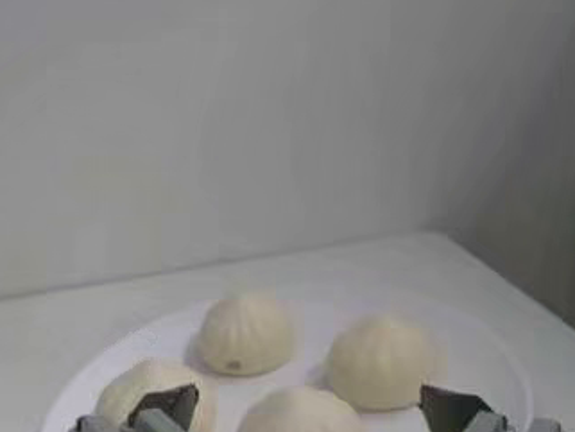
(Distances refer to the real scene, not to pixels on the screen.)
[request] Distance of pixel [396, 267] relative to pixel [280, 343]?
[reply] Approximately 22.3 centimetres.
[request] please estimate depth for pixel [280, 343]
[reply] It's 45.7 centimetres away.
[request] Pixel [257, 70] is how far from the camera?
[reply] Approximately 63.5 centimetres.
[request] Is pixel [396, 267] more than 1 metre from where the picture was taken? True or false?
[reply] False
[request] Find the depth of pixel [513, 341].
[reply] Maybe 47.4 centimetres.
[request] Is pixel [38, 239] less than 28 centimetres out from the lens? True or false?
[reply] False
